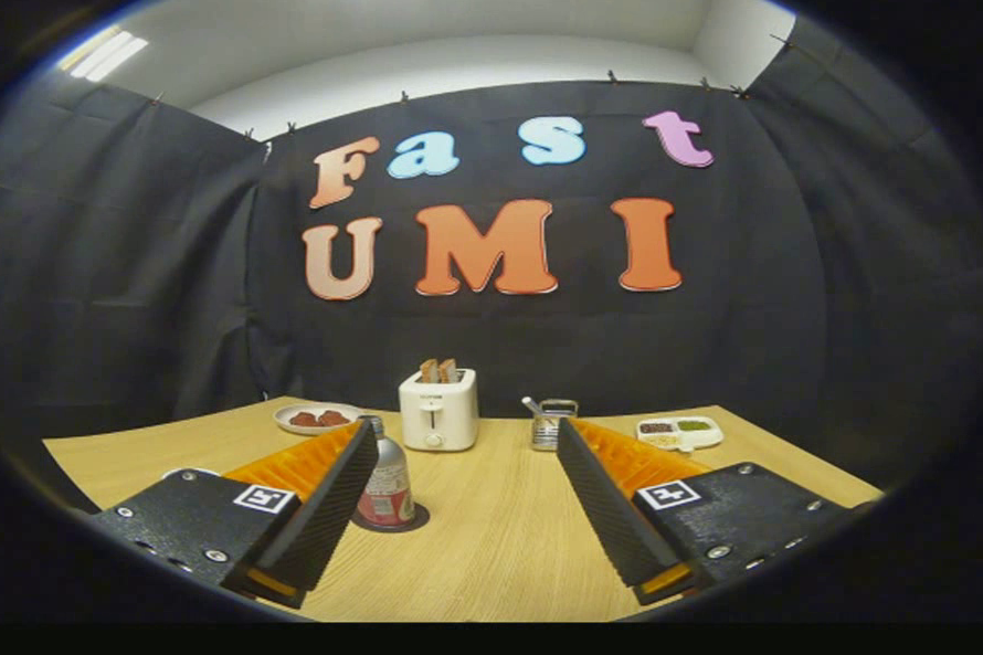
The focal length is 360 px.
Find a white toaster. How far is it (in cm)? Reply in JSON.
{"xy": [440, 409], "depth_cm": 66.3}
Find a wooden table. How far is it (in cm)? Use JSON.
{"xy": [490, 538], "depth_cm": 36.1}
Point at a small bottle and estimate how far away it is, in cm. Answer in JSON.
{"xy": [387, 478], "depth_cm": 38.0}
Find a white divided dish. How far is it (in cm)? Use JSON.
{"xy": [679, 430], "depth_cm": 62.2}
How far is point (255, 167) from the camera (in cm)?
129.5
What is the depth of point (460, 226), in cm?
106.5
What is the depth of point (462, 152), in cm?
107.3
